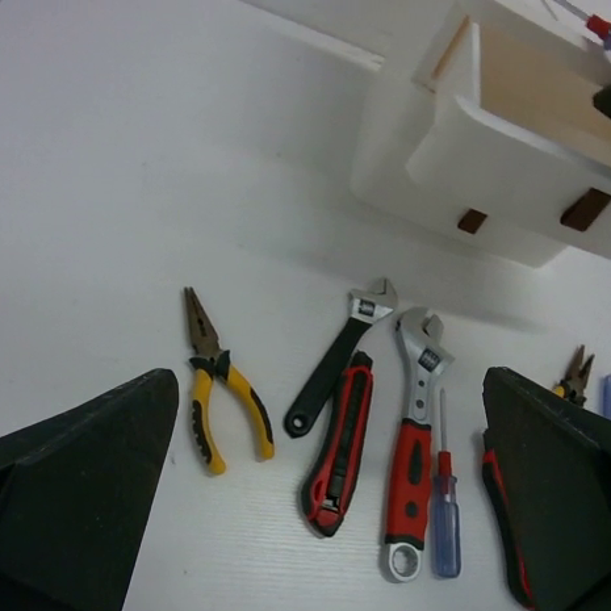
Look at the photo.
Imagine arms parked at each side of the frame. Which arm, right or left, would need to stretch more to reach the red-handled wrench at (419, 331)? Left
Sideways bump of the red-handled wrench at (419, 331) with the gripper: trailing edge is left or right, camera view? Left
